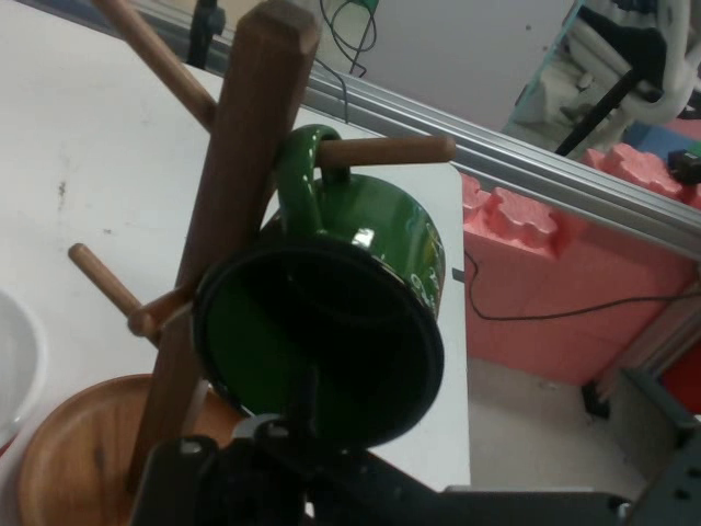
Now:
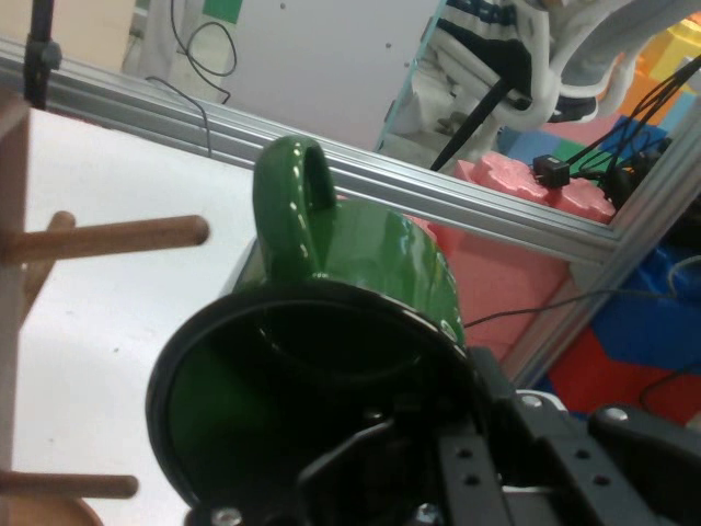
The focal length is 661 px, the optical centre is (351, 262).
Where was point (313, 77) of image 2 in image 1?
[448, 56]
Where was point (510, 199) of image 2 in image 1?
[642, 192]
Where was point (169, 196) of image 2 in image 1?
hidden
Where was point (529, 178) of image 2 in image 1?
[663, 172]
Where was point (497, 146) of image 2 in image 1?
[621, 140]
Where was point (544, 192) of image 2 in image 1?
[678, 187]
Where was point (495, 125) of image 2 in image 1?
[624, 118]
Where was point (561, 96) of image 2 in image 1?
[695, 92]
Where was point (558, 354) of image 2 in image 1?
[674, 357]
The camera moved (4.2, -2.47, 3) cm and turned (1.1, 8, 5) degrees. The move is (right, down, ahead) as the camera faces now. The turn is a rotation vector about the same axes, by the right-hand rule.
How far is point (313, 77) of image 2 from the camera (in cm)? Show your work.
In image 1: (448, 56)
Lens distortion: small
Corrected for the turn = (448, 56) rotated by (-1.1, -8, -5) degrees = (337, 68)
Disparity in x = 337 - 313 = 24 px
Pixels from centre = 337 - 351 = -14 px
Depth = (focal length * move right - pixels from centre * move ahead) / disparity = (661 * 4.2 - (-14) * 3) / 24 = (2776.2 - (-42)) / 24 = 2818.2 / 24 = 117.4 cm
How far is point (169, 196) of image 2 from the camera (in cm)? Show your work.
In image 1: hidden, so can't triangulate
Depth ≈ 71.1 cm
